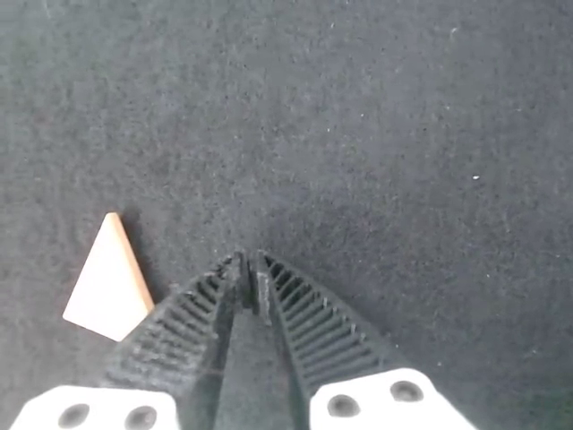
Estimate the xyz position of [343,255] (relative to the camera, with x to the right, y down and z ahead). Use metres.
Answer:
(0.020, 0.015, 0.133)

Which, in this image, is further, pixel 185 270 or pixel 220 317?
pixel 185 270

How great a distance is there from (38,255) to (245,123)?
81mm

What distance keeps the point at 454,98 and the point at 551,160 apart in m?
0.04

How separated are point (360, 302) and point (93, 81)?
11.2cm

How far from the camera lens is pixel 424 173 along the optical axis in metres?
0.13

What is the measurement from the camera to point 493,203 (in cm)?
13.3

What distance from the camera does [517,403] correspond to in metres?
0.14

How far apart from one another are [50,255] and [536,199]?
15.9 centimetres

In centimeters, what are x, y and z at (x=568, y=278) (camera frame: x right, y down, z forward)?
(9.4, 2.3, 13.3)

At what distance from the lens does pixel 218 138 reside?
0.432 feet

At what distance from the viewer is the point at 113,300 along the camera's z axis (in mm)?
129

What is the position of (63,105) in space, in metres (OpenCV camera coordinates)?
(-0.070, -0.033, 0.132)

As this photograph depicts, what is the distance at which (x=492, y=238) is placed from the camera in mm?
133

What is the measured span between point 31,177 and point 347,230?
10.4 cm

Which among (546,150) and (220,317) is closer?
(220,317)

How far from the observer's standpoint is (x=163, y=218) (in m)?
0.13

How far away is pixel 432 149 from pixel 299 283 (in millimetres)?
63

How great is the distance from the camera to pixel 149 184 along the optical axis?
132 mm

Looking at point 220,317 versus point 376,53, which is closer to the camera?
point 220,317

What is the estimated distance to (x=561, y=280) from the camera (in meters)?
0.13
